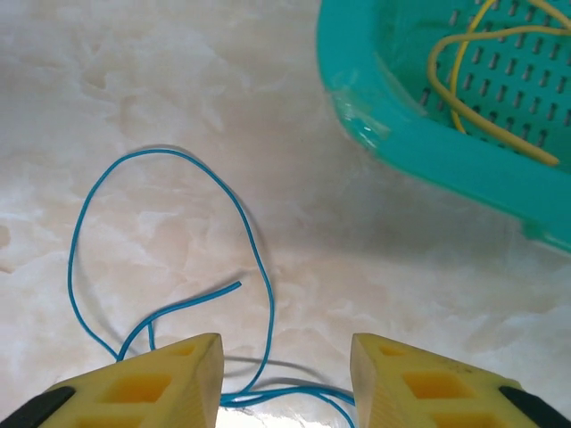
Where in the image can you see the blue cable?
(261, 266)

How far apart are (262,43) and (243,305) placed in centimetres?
13.9

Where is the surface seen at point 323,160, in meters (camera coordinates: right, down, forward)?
(0.020, -0.030, 0.183)

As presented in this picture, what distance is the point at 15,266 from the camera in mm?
184

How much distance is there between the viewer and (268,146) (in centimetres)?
18.4

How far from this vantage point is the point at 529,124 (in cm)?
17.6

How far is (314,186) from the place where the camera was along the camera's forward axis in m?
0.182

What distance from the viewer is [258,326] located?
0.587 ft

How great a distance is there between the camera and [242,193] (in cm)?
18.3

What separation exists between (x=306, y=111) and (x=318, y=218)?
5.7 cm

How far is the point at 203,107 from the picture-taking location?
7.33 inches

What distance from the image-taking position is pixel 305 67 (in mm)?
186

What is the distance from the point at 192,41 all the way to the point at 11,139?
0.111 m

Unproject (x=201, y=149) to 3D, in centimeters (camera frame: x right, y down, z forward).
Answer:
(-4.5, -3.6, 18.5)

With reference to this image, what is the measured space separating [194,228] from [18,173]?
101 millimetres
